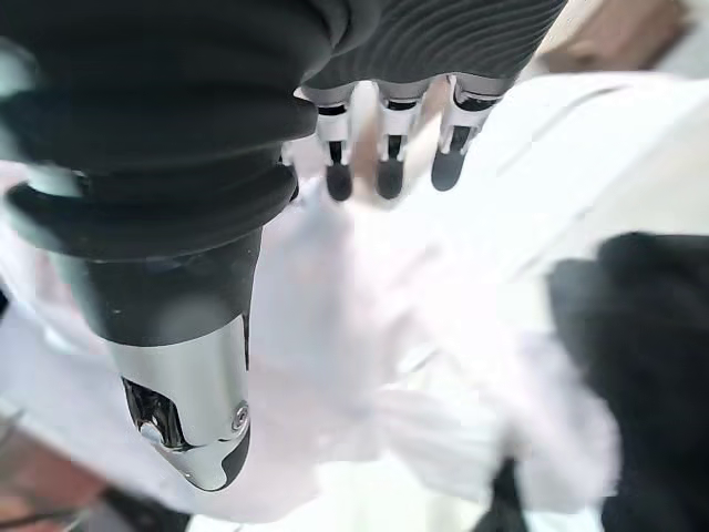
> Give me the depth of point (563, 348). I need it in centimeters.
It's 28.6 cm away.
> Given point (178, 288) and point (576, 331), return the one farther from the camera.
Point (576, 331), by depth.
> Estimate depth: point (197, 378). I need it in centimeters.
I'd say 8.0 cm.
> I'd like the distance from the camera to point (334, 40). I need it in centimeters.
Roughly 6.4 cm.
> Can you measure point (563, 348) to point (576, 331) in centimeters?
Roughly 1.7 cm in a straight line.
